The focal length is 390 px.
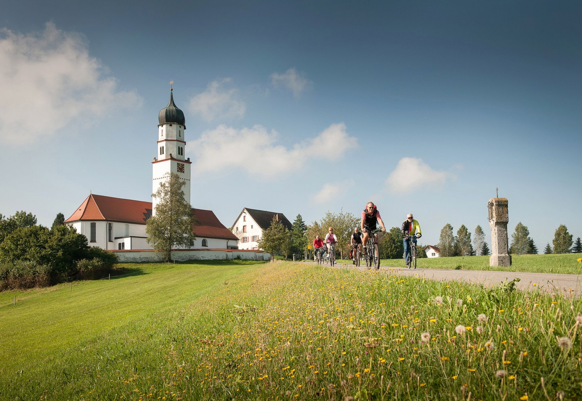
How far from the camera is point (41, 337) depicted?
1495 centimetres

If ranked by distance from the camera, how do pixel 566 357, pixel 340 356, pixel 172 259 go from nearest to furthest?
1. pixel 566 357
2. pixel 340 356
3. pixel 172 259

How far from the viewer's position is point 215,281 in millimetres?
26703

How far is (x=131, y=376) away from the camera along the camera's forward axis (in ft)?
23.0

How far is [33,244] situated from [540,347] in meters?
48.1

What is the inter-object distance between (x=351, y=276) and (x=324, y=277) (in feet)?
5.25

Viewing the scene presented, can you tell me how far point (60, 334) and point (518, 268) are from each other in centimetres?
1645

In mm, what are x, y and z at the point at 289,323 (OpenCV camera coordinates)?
(-35, 2191, 6934)

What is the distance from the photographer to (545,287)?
22.6 ft

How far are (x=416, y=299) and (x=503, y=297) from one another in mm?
1331

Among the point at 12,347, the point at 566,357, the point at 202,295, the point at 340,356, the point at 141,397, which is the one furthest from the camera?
the point at 202,295

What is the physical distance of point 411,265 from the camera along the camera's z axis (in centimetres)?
1497

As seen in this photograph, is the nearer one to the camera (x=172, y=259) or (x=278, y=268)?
(x=278, y=268)

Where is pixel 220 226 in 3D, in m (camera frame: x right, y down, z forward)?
(-14.21, 5.20, 78.75)

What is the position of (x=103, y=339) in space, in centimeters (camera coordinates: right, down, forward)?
(-577, 429, 1202)

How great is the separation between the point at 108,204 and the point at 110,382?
68521mm

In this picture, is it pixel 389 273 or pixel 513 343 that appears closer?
pixel 513 343

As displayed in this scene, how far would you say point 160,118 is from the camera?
76625 millimetres

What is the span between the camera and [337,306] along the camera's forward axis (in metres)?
6.97

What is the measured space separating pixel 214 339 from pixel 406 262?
890 cm

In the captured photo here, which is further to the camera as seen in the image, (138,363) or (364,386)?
(138,363)

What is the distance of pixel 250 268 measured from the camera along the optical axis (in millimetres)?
36531

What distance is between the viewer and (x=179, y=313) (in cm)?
1400
